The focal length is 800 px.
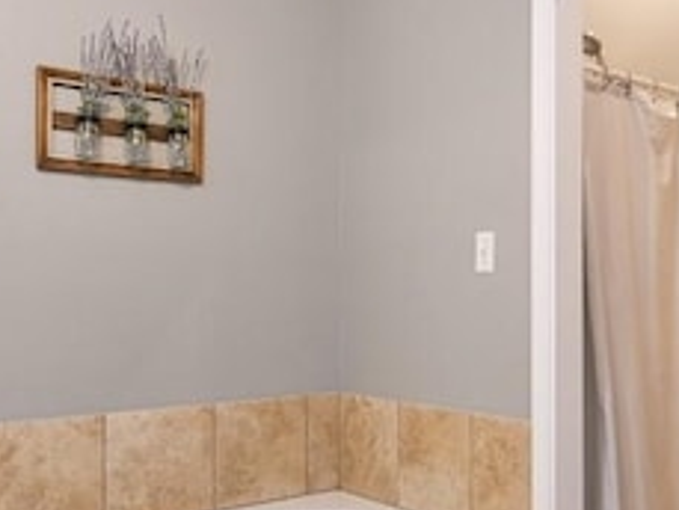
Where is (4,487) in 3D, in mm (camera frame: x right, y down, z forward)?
(-858, 615, 2167)

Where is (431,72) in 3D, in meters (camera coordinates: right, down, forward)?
(0.29, -0.53, 2.42)

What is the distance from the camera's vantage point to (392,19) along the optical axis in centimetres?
258

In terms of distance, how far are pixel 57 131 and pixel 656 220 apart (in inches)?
68.1

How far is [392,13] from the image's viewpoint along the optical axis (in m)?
2.58

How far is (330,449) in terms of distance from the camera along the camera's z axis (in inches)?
106

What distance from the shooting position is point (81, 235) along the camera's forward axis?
2.33m

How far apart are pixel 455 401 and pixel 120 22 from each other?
1.43m

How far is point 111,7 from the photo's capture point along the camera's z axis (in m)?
2.39

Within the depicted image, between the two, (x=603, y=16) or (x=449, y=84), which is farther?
(x=603, y=16)

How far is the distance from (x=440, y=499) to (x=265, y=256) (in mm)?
944

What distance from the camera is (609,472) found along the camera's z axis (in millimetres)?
2116

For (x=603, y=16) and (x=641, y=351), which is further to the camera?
(x=603, y=16)

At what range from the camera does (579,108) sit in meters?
2.02

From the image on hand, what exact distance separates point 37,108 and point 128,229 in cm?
39

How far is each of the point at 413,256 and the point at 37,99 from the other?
3.66 feet

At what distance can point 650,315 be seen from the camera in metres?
2.30

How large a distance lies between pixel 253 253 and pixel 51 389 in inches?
28.2

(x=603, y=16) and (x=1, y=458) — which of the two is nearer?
(x=1, y=458)

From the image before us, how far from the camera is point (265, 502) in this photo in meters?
2.54

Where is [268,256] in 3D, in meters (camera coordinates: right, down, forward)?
(-0.21, 0.01, 2.64)
